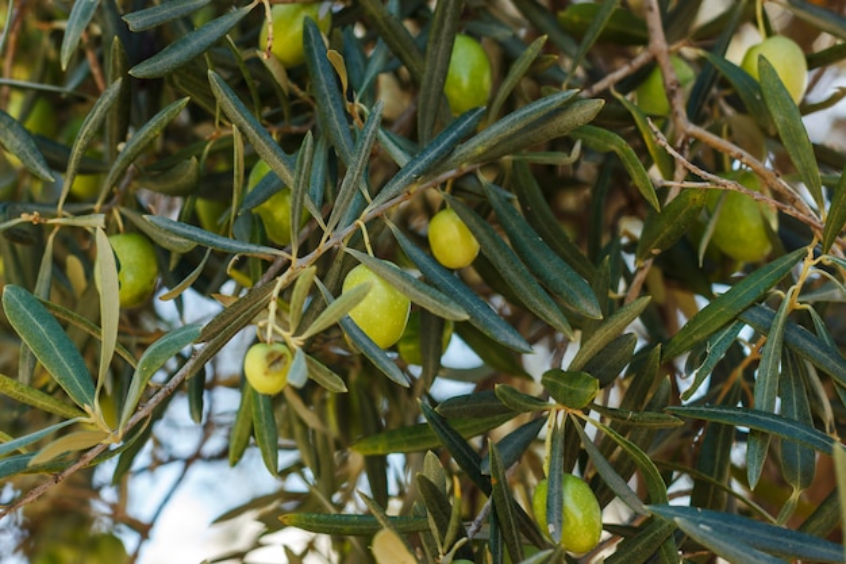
i need the depth for point [304, 436]
(Unit: m) 0.481 m
i need the depth for the olive fruit seen at [742, 222]
(Unit: m) 0.442 m
i need the depth for the unripe olive seen at [379, 307]
(Unit: m) 0.358 m
i need the depth for the dark green leaf seen at [791, 130]
(Unit: m) 0.377 m
i need the depth for the narrow green leaf seen at [766, 390]
(Unit: m) 0.352 m
